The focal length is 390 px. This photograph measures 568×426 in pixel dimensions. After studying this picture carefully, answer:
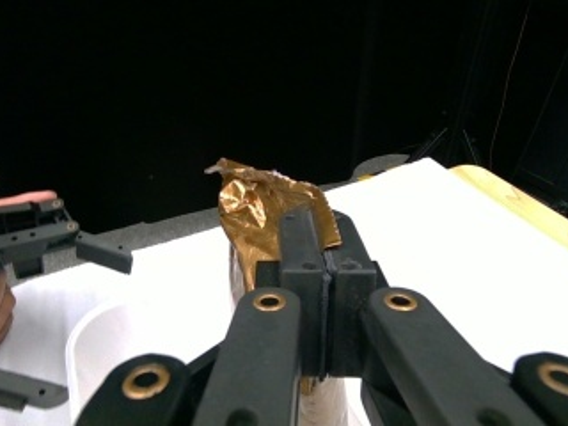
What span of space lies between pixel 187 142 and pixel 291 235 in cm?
133.1

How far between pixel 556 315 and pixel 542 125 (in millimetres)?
1323

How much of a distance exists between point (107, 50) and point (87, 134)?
0.271 metres

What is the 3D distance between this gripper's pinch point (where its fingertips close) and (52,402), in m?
0.177

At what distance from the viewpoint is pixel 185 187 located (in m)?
1.462

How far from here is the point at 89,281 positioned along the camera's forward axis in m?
0.332

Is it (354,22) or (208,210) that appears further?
(208,210)

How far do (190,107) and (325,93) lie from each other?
49.7cm

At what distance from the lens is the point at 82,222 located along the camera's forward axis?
54.31 inches

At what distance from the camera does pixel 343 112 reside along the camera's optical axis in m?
1.506

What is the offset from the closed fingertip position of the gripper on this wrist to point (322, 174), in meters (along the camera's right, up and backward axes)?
(0.156, 0.170, -1.548)

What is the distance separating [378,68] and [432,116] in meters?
0.392

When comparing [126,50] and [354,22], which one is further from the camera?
[354,22]

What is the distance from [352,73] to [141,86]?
0.743 metres

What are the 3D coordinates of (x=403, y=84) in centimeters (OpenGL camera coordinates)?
(47.9, 51.5, -154.5)

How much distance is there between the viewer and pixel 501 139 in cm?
131.9

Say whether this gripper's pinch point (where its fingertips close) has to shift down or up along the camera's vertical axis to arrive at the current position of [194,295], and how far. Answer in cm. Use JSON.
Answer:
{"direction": "down", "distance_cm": 6.3}

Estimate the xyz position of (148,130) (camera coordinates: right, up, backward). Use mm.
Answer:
(-453, 275, -1279)

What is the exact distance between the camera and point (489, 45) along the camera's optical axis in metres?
1.190

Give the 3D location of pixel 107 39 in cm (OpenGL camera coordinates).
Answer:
(-50.1, 49.2, -108.3)

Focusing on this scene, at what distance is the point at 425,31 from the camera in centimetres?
144.6

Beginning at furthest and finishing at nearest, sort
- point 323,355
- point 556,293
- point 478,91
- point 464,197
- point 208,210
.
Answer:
point 208,210 > point 478,91 > point 464,197 > point 556,293 > point 323,355

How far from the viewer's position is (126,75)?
3.787 feet

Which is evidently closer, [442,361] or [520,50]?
[442,361]

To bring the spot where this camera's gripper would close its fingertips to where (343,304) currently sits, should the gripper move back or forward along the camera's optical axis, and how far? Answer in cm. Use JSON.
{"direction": "back", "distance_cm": 3.3}

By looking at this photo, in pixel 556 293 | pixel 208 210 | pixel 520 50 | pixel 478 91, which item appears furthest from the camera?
pixel 208 210

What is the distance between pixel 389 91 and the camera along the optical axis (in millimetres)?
1542
